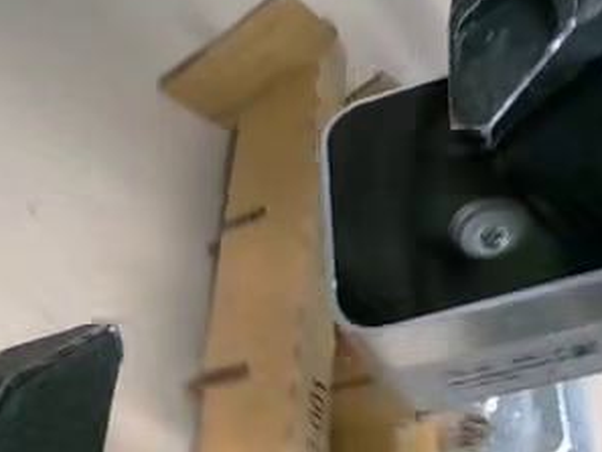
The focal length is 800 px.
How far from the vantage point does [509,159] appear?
0.11 m

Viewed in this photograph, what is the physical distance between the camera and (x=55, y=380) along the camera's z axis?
8.1 centimetres

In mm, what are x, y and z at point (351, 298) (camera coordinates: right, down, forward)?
(7, 10, 107)

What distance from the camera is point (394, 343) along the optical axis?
104mm

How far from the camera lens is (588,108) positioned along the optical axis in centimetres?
10.5

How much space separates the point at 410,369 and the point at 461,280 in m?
0.01

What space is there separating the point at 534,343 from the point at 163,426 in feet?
0.38

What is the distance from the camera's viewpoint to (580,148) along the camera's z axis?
0.340 feet

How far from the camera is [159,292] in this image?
210mm

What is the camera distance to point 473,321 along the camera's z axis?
10.1cm

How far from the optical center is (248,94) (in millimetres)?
241

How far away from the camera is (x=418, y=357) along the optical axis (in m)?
0.11

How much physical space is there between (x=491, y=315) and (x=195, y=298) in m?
0.13

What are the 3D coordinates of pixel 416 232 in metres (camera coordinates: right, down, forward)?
(0.016, 0.001, 0.108)

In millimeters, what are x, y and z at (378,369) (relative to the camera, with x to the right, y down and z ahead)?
(11, 20, 108)

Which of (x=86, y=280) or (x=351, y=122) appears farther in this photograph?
(x=86, y=280)

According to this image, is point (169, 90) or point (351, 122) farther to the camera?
point (169, 90)

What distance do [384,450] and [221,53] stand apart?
0.12 m

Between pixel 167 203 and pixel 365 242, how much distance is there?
0.12 m
